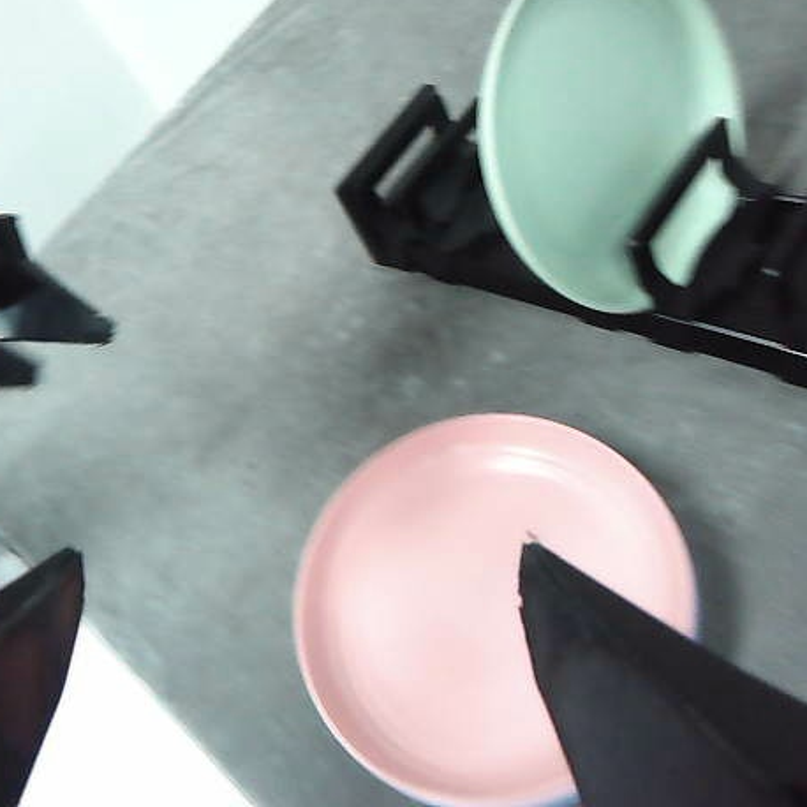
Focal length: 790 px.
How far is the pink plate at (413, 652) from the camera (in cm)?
40.1
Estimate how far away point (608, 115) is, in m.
0.458
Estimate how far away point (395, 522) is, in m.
0.468
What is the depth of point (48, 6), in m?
1.487
